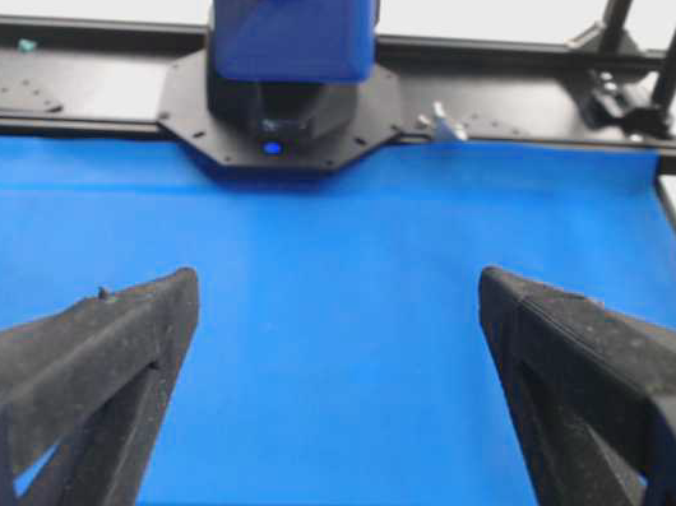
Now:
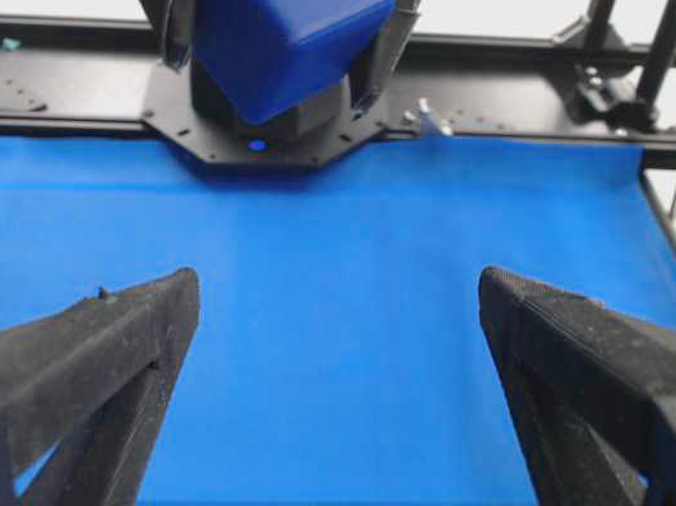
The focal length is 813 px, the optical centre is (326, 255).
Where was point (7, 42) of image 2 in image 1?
[23, 43]
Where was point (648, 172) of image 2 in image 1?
[663, 178]
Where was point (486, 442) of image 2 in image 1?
[500, 447]
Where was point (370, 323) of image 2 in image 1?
[384, 326]
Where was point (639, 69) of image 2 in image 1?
[654, 75]
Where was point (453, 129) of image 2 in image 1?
[467, 133]
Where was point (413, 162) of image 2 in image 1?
[428, 166]
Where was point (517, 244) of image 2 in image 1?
[531, 249]
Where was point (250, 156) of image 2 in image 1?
[265, 158]
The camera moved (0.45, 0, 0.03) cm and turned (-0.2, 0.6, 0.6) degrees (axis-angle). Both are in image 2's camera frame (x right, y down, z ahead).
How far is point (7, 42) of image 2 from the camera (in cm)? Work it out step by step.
In image 1: (23, 43)
Lens distortion: small
Corrected for the turn = (23, 43) rotated by (0.2, -0.6, -0.6) degrees = (11, 42)
Disparity in x = 11 - 7 = 4 px, too small to triangulate
Depth ≈ 76.9 cm
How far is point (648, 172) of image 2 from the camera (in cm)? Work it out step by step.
In image 1: (663, 178)
Lens distortion: small
Corrected for the turn = (663, 178) rotated by (0.2, -0.6, -0.6) degrees = (652, 172)
Disparity in x = 652 - 648 = 4 px, too small to triangulate
Depth ≈ 67.3 cm
